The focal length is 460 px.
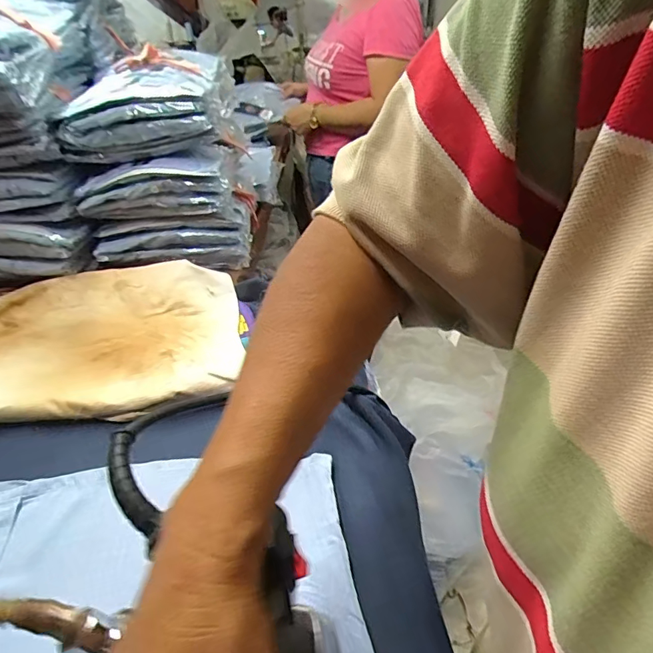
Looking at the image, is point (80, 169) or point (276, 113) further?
point (276, 113)

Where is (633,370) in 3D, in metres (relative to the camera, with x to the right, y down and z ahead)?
(0.102, 0.015, 0.154)

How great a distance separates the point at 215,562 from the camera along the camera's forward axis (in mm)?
171

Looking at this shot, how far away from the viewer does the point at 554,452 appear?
7.34 inches

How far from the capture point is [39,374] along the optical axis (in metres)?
0.501

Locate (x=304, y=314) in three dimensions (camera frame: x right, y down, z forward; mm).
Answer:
(-11, -6, 227)

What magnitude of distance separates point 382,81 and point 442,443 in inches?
35.19

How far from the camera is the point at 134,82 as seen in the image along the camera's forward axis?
62.8 cm

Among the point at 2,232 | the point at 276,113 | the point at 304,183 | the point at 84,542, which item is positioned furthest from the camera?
the point at 304,183

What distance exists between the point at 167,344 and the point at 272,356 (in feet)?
1.211

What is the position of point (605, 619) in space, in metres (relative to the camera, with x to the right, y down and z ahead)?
(0.101, 0.106, 0.169)

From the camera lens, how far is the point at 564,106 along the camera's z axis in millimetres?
168

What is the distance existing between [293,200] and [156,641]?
8.187 feet

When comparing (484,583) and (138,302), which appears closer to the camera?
(138,302)

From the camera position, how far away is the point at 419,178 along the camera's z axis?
0.683 ft

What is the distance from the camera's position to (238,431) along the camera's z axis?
7.86 inches

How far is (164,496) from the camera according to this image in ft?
1.374

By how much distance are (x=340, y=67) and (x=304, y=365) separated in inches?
47.28

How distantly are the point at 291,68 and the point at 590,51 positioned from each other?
102.11 inches

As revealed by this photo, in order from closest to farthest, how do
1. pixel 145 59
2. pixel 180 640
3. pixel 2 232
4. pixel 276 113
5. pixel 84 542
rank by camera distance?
pixel 180 640 < pixel 84 542 < pixel 2 232 < pixel 145 59 < pixel 276 113

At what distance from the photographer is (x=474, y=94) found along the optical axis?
0.603 feet

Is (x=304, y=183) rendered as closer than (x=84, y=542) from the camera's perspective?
No

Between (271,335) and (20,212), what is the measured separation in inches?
22.45
